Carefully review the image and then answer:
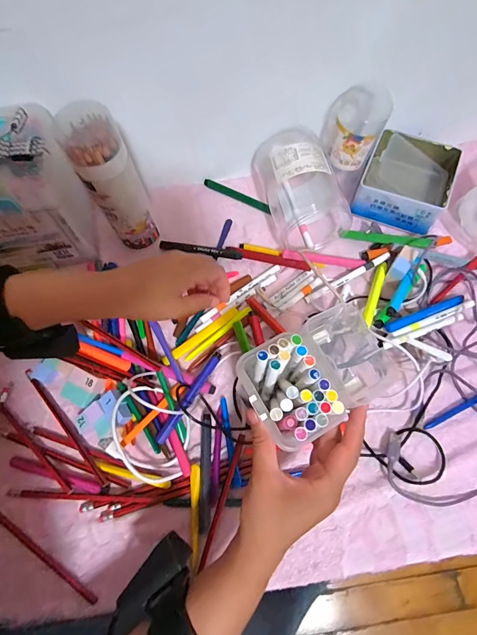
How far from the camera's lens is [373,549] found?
0.36m

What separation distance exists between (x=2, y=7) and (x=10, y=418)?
0.43 m

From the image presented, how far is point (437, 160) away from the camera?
494 millimetres

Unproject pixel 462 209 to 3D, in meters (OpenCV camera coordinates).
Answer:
(0.304, -0.147, 0.451)

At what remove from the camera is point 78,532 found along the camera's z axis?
1.242ft

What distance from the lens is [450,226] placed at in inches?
19.30

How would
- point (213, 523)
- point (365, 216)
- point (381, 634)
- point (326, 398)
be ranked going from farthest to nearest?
point (381, 634) > point (365, 216) > point (213, 523) > point (326, 398)

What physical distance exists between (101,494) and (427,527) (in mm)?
374

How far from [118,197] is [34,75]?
158 millimetres

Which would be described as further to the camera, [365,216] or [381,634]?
[381,634]

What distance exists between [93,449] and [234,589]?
0.769ft

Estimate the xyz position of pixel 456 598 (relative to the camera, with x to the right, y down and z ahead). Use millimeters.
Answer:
(480, 619, 728)

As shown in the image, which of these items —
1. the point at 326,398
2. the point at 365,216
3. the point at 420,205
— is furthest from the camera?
the point at 365,216

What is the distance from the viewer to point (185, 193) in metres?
0.54

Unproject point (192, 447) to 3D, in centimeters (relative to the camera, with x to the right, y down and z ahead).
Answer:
(-5.6, 15.9, 40.3)

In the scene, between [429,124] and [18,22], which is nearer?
[18,22]

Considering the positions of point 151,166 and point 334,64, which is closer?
point 334,64

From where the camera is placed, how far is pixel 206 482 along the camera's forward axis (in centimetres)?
38.4

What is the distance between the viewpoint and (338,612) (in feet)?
2.42

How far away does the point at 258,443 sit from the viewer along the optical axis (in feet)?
0.94

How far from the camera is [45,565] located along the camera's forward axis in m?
0.37

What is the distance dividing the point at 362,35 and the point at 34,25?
1.324 feet

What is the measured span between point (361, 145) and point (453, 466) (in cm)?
40.9
